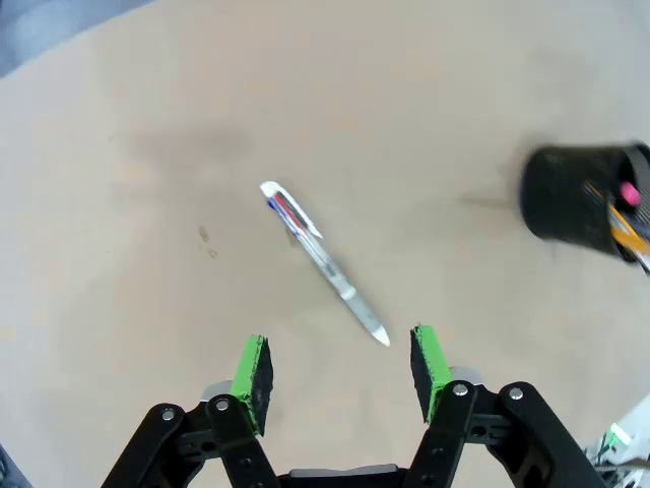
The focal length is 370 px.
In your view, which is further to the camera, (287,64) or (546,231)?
(546,231)

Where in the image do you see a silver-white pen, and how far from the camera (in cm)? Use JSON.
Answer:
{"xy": [325, 264], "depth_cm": 24.4}

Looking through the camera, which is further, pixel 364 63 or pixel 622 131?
pixel 622 131

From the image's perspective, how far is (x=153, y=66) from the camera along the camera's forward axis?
20.7 cm

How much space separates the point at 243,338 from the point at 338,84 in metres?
0.187

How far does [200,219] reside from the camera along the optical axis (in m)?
0.232

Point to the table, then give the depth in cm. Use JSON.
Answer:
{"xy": [123, 122], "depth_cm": 21.1}

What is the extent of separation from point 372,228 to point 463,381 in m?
0.159

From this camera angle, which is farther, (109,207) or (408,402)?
(408,402)

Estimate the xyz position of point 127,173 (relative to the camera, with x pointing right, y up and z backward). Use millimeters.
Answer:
(-131, 50, -217)

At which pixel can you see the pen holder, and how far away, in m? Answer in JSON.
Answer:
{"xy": [574, 198], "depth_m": 0.205}

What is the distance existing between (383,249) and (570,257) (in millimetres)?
192

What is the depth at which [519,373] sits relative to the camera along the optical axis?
11.99 inches

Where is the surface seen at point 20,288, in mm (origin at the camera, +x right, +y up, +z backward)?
(-235, -31, -214)

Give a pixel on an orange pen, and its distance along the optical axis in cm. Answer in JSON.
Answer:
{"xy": [629, 229], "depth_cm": 16.1}

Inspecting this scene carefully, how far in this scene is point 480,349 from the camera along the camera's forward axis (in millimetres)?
289

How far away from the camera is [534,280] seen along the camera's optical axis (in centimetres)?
28.7

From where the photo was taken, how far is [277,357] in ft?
0.849

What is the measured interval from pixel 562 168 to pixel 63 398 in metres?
0.430

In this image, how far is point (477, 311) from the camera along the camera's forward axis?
11.06 inches

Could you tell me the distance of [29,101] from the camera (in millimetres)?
191
